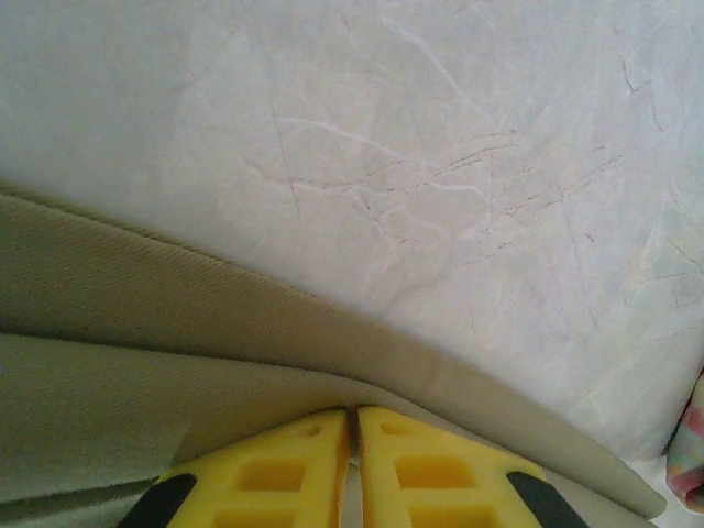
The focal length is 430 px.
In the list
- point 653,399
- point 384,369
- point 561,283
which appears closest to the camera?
point 384,369

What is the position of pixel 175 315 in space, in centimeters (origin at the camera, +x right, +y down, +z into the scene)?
(-2.5, 0.7, 6.4)

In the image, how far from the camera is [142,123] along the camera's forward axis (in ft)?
0.18

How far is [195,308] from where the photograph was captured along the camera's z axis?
0.07 meters

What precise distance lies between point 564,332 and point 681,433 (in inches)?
6.30

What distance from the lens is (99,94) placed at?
0.05m

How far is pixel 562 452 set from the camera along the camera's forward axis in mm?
148

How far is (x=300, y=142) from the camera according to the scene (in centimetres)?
6.6

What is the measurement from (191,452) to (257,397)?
0.01 m

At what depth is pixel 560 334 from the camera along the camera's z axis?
0.13 metres

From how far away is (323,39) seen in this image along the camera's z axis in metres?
0.06

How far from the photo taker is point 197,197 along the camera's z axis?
0.06 metres

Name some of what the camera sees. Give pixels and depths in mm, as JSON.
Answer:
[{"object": "olive cloth", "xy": [133, 331], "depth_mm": 62}]

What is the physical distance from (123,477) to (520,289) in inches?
3.66

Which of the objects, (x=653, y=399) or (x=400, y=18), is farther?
(x=653, y=399)

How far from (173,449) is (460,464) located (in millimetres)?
45

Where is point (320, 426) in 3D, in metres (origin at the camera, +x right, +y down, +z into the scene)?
(-0.005, 0.029, 0.079)

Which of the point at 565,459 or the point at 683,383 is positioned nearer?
the point at 565,459
